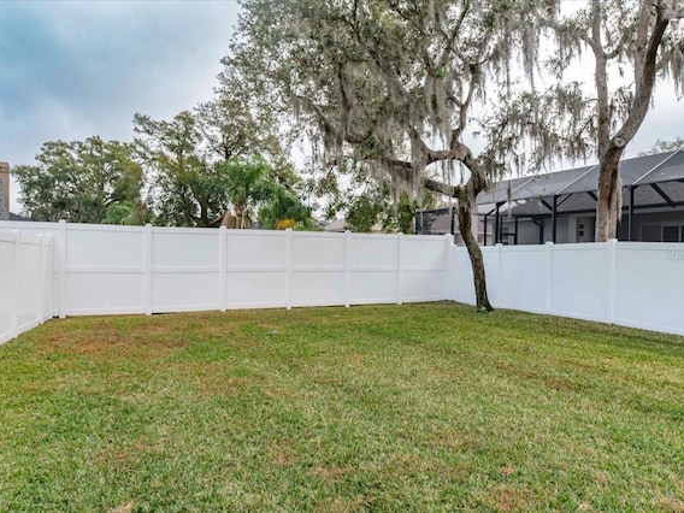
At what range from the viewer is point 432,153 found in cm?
817

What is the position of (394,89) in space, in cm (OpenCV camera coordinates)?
(89, -282, 752)

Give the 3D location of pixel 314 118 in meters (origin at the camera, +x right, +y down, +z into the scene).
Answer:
(-0.50, -2.54, 8.20)

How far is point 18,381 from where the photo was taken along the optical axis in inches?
147

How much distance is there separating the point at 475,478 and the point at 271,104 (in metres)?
9.14

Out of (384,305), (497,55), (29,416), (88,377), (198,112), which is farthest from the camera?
(198,112)

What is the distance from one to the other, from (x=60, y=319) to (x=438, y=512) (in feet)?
23.6

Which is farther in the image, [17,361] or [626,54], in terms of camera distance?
[626,54]

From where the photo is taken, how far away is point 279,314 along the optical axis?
8082 mm

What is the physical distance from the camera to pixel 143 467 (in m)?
2.30

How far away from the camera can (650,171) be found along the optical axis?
34.3 ft

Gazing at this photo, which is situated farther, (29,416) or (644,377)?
(644,377)

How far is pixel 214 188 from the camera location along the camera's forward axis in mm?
17280

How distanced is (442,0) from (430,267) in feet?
18.0

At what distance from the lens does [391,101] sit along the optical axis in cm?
766

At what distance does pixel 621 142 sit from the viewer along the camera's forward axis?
763 centimetres

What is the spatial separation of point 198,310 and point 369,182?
514 centimetres

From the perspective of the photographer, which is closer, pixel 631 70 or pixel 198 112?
pixel 631 70

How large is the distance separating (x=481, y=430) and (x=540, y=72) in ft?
22.4

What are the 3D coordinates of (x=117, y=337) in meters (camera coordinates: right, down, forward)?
(-2.89, 1.04, 5.74)

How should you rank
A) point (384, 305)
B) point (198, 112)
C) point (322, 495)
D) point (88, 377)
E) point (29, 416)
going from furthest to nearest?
1. point (198, 112)
2. point (384, 305)
3. point (88, 377)
4. point (29, 416)
5. point (322, 495)

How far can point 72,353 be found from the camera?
15.8 feet

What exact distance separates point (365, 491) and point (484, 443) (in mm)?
895
